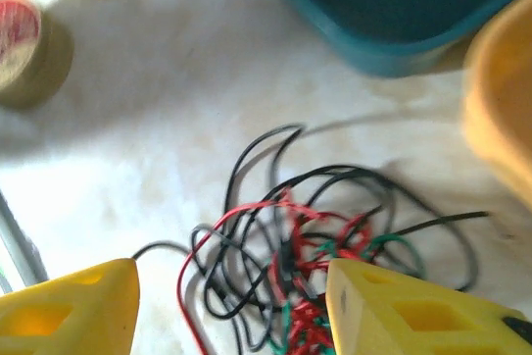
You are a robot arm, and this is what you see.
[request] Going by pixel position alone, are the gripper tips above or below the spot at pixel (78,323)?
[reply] above
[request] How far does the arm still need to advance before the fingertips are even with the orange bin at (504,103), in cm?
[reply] 14.9 cm
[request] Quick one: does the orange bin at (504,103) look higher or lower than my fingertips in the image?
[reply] higher
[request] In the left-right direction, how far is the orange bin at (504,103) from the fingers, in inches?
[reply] 6.6 in right
